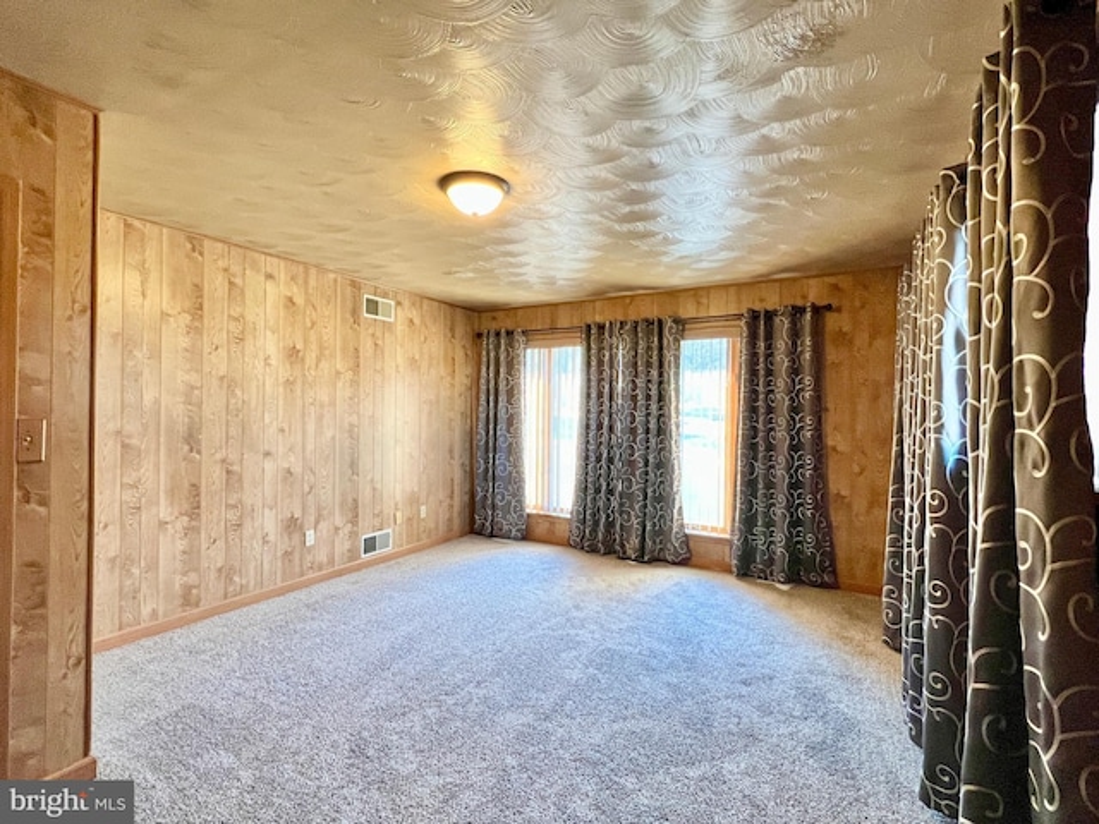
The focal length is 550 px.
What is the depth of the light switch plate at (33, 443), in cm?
172.7
